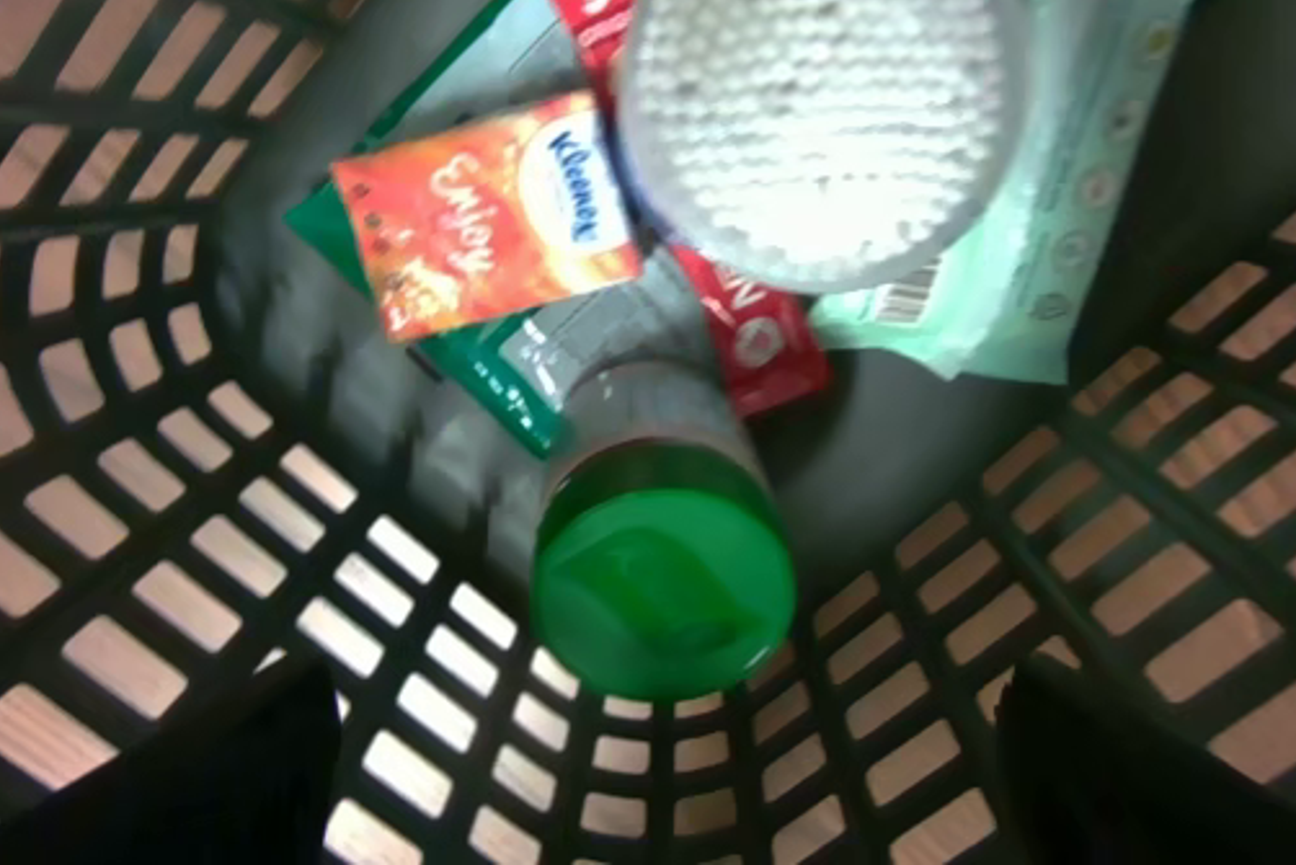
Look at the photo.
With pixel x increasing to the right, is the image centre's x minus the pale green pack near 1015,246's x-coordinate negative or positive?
negative

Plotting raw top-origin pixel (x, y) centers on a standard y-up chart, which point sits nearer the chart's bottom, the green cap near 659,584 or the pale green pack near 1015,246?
the pale green pack

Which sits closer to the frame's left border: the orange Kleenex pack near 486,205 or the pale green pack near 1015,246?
the orange Kleenex pack

